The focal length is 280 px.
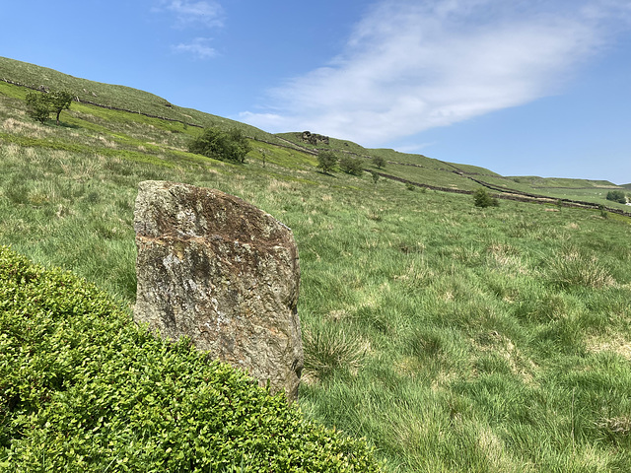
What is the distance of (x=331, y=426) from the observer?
119 inches

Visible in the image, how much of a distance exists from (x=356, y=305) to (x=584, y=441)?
132 inches

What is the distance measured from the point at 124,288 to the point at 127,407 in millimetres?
3088

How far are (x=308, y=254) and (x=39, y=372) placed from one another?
6.55m

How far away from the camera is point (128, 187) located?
501 inches

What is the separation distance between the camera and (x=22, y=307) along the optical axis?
311cm

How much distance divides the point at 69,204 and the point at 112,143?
95.6ft

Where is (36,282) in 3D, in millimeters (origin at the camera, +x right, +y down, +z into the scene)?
(-3691, 608, 3764)

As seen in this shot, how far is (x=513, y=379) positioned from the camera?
3.82 metres

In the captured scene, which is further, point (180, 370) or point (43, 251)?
point (43, 251)

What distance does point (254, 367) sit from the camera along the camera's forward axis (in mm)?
3180

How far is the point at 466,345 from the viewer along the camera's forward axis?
4535 millimetres

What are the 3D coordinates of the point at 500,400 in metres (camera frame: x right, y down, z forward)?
(2.18, 1.93, 3.35)

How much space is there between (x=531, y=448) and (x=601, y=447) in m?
0.73

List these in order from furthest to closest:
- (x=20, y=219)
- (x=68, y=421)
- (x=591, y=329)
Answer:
1. (x=20, y=219)
2. (x=591, y=329)
3. (x=68, y=421)

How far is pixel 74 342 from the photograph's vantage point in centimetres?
279

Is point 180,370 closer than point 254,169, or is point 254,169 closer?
point 180,370

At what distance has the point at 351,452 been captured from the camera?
240cm

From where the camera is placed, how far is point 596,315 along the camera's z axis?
5.30 meters

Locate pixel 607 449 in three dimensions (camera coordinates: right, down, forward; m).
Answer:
(2.83, 2.06, 2.75)

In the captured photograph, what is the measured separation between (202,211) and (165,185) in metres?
0.63

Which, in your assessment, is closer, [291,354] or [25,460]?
[25,460]

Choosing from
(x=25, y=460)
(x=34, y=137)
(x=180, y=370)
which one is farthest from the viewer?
(x=34, y=137)
